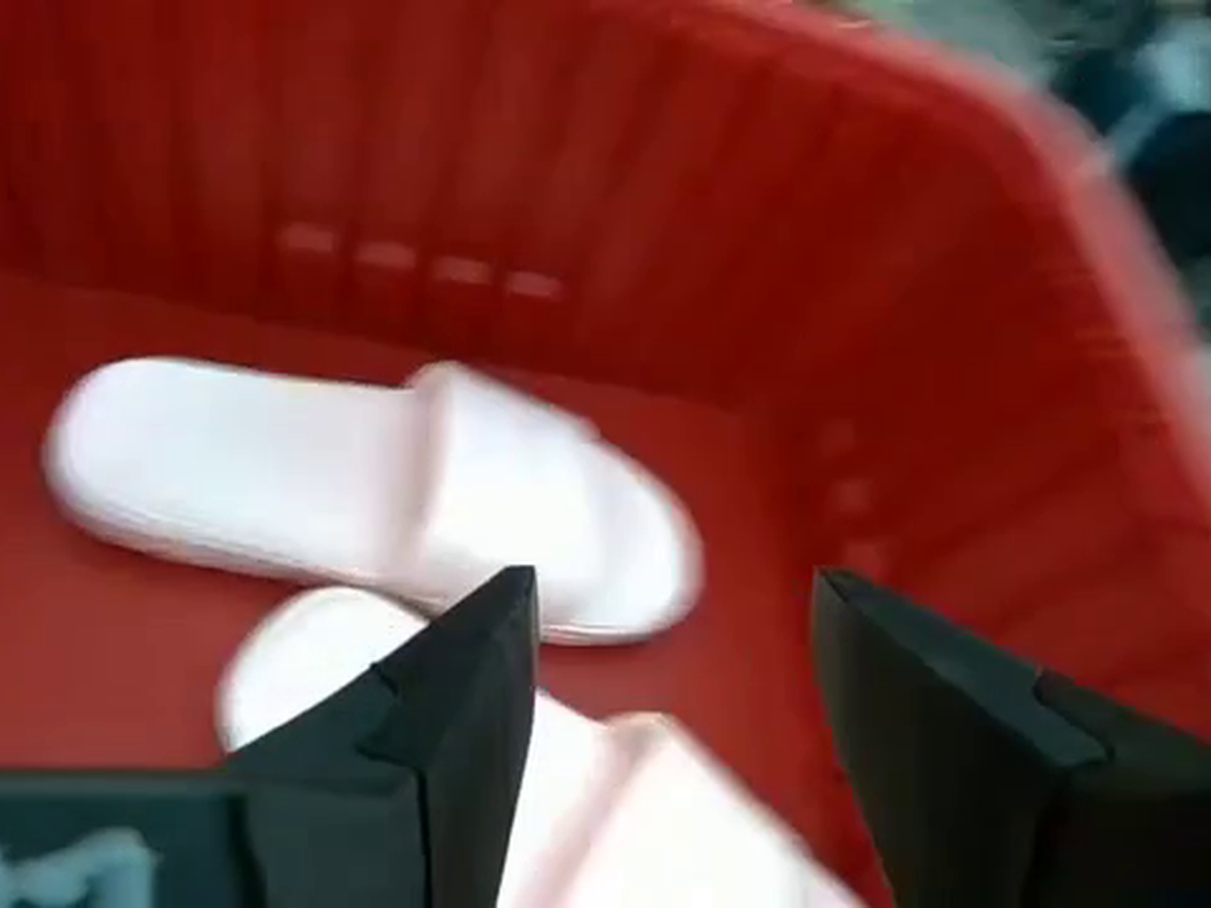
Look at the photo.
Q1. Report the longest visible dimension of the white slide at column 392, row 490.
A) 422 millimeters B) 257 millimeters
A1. B)

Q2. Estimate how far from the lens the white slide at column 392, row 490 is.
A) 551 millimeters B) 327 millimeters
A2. B)

